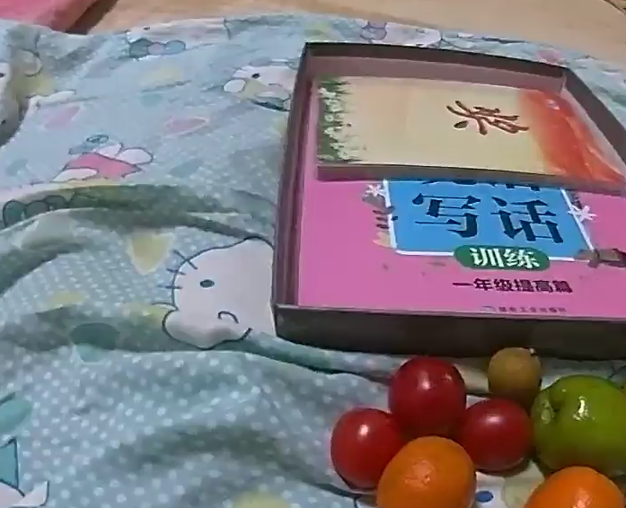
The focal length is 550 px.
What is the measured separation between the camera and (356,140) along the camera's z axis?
347 millimetres

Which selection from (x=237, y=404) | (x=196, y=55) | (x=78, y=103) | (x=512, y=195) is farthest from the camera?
(x=196, y=55)

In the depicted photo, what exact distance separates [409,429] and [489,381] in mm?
41

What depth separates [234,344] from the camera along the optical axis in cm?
21.5

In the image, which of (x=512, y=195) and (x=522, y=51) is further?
(x=522, y=51)

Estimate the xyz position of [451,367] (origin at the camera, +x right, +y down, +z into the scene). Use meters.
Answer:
(0.052, 0.042, 0.201)

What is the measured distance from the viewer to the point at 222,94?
40.8cm

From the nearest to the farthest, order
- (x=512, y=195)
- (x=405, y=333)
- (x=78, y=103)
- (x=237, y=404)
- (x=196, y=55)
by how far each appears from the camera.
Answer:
1. (x=237, y=404)
2. (x=405, y=333)
3. (x=512, y=195)
4. (x=78, y=103)
5. (x=196, y=55)

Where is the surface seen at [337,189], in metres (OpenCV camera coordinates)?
(0.013, -0.037, 0.321)

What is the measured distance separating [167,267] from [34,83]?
0.29m

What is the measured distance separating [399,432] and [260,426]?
0.164 ft

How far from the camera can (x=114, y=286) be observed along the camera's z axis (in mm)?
268

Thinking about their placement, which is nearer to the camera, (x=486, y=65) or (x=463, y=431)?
(x=463, y=431)

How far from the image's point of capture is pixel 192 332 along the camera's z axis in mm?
215

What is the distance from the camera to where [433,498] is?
0.536ft

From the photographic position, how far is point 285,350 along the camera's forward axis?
21.3 centimetres

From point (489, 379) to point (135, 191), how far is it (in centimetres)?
20.6

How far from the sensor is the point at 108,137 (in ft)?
1.19

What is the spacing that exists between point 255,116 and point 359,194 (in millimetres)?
116

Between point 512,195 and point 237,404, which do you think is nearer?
point 237,404

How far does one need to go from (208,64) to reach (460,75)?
0.684ft

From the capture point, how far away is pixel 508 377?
0.666 feet

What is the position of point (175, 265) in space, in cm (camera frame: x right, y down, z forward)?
(-7.0, 0.3, 27.7)
